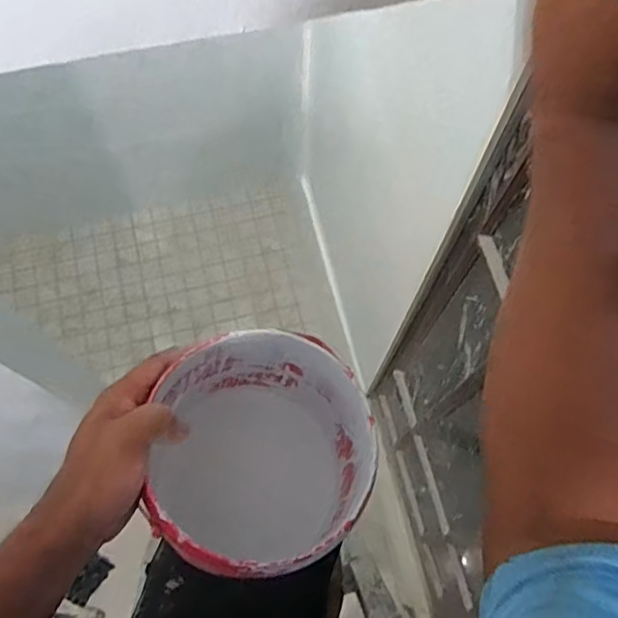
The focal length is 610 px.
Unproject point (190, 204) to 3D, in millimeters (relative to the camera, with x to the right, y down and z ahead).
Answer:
(-508, -447, 2610)

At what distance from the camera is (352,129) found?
1941 millimetres

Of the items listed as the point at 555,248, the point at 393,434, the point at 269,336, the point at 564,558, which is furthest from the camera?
the point at 393,434

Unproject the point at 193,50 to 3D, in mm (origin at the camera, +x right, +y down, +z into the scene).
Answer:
(-412, -926, 2179)

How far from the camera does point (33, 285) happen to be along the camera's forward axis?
2.519 m

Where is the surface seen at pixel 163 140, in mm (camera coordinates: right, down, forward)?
(-581, -674, 2437)

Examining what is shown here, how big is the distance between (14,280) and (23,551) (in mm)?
2339

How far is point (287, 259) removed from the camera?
255.4 cm

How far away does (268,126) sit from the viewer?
2.419m

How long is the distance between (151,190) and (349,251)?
96.2cm

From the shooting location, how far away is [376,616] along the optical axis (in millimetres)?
775

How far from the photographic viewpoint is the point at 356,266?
2091 mm

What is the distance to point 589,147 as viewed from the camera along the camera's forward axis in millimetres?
312

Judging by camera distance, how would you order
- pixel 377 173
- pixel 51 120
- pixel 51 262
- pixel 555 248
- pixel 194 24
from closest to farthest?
pixel 555 248
pixel 194 24
pixel 377 173
pixel 51 120
pixel 51 262

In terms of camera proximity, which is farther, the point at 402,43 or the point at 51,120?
the point at 51,120

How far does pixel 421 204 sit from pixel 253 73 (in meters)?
0.858

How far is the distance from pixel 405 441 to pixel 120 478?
1.413m

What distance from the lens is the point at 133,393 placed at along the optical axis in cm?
44.0

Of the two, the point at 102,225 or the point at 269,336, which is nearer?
the point at 269,336

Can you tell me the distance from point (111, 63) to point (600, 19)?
2.166m

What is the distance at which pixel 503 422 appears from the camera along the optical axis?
357mm

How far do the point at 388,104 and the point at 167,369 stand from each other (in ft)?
5.286

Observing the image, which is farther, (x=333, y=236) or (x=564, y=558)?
(x=333, y=236)
